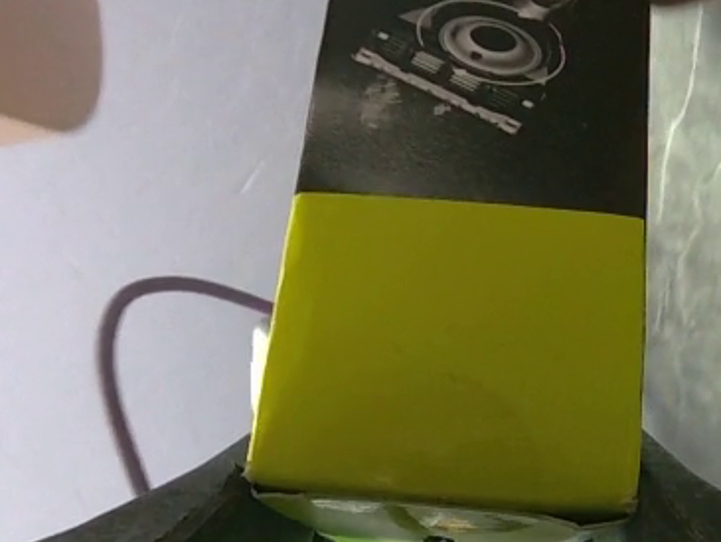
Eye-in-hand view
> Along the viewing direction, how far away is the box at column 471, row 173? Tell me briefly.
Depth: 0.112 m.
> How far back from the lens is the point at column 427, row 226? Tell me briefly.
About 0.110 m from the camera.
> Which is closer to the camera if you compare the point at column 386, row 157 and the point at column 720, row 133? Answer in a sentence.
The point at column 386, row 157 is the nearer one.
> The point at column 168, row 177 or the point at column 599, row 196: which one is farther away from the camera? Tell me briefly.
Farther: the point at column 168, row 177
